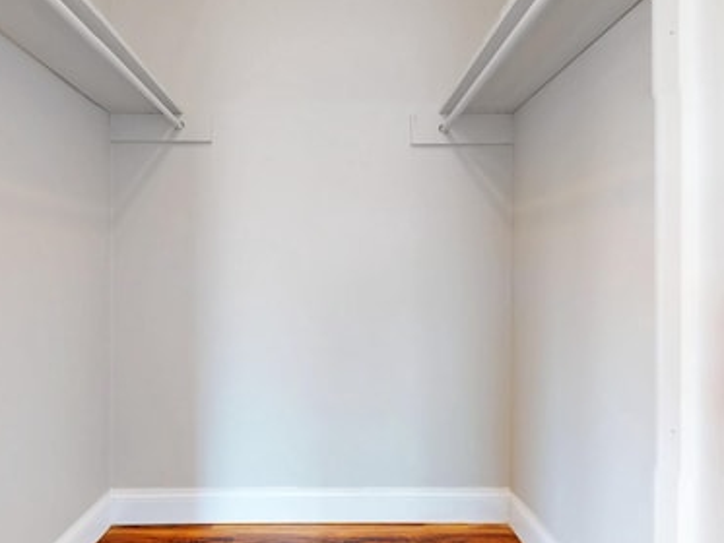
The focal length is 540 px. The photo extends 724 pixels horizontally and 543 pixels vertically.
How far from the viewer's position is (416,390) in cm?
219

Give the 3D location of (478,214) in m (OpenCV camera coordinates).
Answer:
(0.46, -0.23, 2.21)

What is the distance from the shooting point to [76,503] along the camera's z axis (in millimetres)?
1830

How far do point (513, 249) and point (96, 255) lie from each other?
162 centimetres

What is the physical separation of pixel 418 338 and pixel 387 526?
75 centimetres

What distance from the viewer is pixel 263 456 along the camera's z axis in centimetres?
214

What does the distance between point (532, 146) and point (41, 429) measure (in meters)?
1.90

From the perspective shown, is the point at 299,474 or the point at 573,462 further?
the point at 299,474

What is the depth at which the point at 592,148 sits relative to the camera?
1.58 meters

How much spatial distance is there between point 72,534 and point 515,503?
5.31 ft

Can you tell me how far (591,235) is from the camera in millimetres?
1592

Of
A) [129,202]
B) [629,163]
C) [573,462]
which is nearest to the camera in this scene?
[629,163]

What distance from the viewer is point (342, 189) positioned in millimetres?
2169

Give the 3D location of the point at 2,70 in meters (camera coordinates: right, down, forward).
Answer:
(-0.97, -0.54, 1.40)

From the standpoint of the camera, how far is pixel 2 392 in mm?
1415

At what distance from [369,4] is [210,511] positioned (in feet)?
6.93

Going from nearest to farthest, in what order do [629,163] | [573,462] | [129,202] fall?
[629,163], [573,462], [129,202]

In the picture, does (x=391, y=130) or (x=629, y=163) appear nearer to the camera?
(x=629, y=163)

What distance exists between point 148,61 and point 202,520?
1.83 metres

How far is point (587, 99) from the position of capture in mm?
1603

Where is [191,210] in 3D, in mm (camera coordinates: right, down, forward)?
(-684, -243, 2119)

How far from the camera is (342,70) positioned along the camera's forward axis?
7.12ft

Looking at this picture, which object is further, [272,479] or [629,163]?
[272,479]
